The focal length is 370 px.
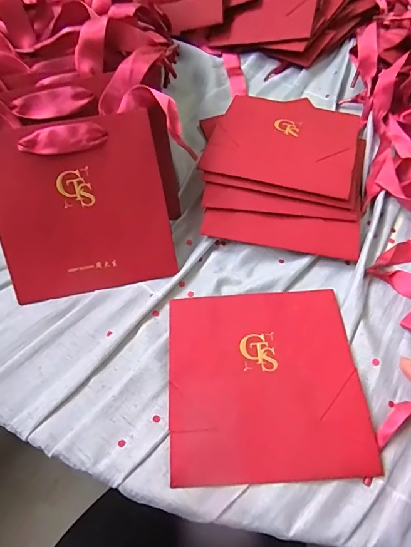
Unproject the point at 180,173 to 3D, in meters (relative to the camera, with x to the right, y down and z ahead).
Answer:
(-0.027, -0.107, 0.392)

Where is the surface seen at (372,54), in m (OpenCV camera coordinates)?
(0.186, -0.244, 0.411)

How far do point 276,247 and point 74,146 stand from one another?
0.193 meters

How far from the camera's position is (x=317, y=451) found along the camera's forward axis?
25.1 cm

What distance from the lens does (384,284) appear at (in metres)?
0.322

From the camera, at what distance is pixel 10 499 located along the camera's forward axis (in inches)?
36.23

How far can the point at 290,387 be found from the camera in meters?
0.273

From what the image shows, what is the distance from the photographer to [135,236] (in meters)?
0.320

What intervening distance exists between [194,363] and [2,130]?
0.234m

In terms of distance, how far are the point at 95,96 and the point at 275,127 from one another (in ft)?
0.605

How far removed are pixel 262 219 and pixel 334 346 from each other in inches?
5.08

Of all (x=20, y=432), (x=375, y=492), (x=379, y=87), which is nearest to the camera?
(x=375, y=492)

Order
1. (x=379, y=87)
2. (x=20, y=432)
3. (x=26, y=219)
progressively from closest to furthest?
(x=20, y=432)
(x=26, y=219)
(x=379, y=87)

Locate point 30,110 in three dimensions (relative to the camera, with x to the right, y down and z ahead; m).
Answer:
(-0.139, -0.130, 0.294)

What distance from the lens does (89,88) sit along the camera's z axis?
294 millimetres

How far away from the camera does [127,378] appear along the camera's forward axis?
0.284m

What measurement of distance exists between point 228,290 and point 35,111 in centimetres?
21.4

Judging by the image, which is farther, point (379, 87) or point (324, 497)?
point (379, 87)

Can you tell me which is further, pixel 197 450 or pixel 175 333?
pixel 175 333

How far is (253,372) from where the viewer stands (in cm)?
28.1

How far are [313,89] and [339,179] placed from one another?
0.642 ft

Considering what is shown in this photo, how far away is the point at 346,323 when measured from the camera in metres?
0.298

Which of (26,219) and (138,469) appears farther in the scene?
(26,219)
